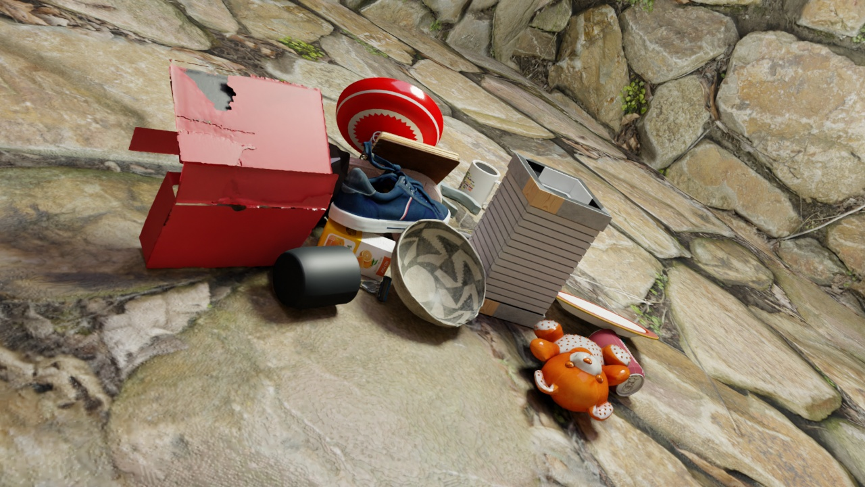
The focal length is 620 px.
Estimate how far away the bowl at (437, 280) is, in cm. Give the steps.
Edges: (437, 220), (438, 325)
Actual span ≈ 16.8 cm
Apparent span = √((438 − 437)² + (325 − 220)²) = 105 px
Distance = focal length × actual span / apparent span = 620 × 16.8 / 105 = 99.2 cm
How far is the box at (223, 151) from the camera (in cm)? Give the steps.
Edges: (129, 149), (329, 149)
Actual span ≈ 25.7 cm
Apparent span = 329 − 129 = 200 px
Distance = focal length × actual span / apparent span = 620 × 25.7 / 200 = 79.7 cm
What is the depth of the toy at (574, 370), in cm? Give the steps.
Edges: (530, 341), (627, 379)
Actual span ≈ 16.2 cm
Apparent span = √((627 − 530)² + (379 − 341)²) = 104 px
Distance = focal length × actual span / apparent span = 620 × 16.2 / 104 = 96.6 cm
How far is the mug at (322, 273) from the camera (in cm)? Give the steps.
Edges: (272, 277), (361, 277)
Actual span ≈ 12.6 cm
Apparent span = 361 − 272 = 89 px
Distance = focal length × actual span / apparent span = 620 × 12.6 / 89 = 87.8 cm
